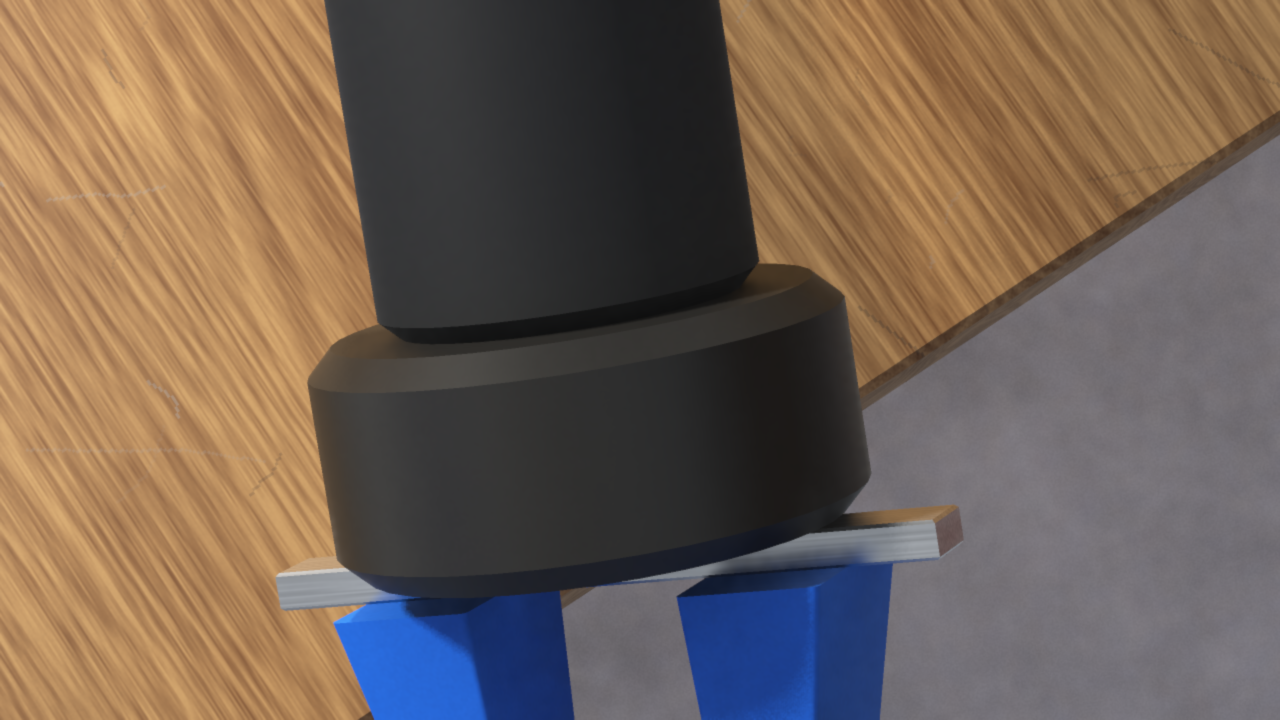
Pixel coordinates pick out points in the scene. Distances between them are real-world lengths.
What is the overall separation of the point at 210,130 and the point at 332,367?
331mm

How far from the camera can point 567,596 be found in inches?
37.23

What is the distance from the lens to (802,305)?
623mm

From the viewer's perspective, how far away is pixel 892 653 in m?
1.662

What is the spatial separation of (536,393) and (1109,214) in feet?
1.201

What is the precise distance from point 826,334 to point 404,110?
70mm

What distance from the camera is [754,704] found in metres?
0.625

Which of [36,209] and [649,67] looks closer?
[649,67]

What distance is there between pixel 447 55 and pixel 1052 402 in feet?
3.556

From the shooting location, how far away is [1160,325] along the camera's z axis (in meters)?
1.680

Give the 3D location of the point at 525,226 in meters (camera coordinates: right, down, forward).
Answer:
(-0.016, -0.019, 0.612)

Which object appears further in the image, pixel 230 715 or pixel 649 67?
pixel 230 715

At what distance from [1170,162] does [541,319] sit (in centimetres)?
36.2

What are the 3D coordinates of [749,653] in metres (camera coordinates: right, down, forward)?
(0.016, 0.043, 0.623)

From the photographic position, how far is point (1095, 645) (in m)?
1.662

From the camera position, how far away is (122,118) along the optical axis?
3.127 feet

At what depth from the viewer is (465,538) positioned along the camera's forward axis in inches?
24.03

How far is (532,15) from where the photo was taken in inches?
23.93

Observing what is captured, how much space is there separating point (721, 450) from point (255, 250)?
0.355m

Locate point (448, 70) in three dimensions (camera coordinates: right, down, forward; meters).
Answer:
(-0.027, -0.041, 0.611)
